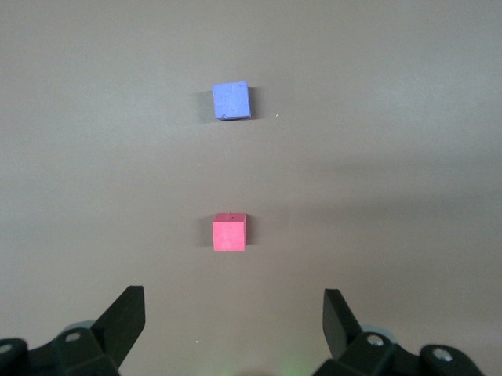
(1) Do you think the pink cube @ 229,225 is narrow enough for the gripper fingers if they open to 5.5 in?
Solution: yes
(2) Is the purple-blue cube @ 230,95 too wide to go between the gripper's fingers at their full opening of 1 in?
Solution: yes
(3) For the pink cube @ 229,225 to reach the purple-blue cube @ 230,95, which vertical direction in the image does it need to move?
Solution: up
